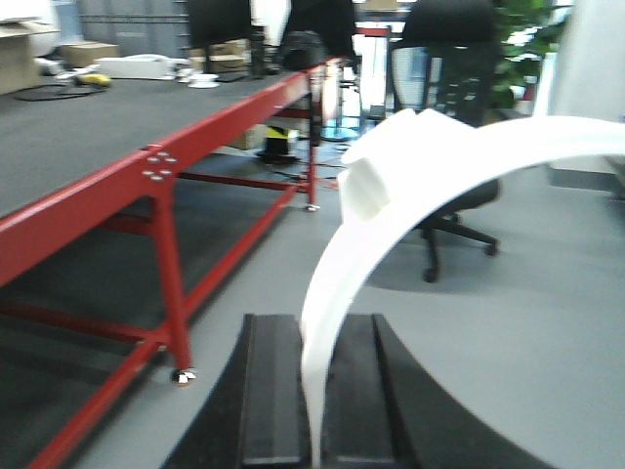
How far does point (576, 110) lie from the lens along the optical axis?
8.653ft

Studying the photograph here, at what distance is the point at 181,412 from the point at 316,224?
128.1 cm

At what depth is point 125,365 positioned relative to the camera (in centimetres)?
140.7

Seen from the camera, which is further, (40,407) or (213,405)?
(40,407)

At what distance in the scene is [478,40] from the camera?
2092mm

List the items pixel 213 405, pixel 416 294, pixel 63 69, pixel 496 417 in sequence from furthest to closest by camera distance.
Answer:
1. pixel 63 69
2. pixel 416 294
3. pixel 496 417
4. pixel 213 405

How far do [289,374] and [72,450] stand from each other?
58.90 inches

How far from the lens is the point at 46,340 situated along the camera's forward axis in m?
1.704

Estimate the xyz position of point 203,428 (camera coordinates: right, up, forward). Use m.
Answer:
(-0.017, -0.033, 0.077)

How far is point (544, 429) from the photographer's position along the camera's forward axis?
133.5 cm

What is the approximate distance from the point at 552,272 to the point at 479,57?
3.167 ft

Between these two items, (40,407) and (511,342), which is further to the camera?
(511,342)

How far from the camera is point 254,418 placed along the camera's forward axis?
0.080m

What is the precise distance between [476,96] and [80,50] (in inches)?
71.07

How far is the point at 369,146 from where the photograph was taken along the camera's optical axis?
113mm

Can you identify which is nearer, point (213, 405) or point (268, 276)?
point (213, 405)

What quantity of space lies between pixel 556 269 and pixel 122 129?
69.41 inches

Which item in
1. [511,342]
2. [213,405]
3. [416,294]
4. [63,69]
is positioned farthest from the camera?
[63,69]

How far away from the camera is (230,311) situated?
184.4cm

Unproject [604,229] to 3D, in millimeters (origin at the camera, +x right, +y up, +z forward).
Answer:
(1410, -56, 2362)

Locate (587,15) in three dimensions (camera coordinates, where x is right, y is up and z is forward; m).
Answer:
(1.370, 1.011, 2.439)

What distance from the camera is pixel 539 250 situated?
2197 millimetres

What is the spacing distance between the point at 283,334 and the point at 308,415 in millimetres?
20
